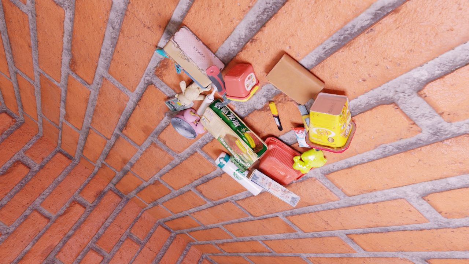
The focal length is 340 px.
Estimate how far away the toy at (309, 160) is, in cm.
106.5
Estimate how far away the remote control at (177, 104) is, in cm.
125.0
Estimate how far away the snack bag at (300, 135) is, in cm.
103.5
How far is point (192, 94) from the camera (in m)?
1.08
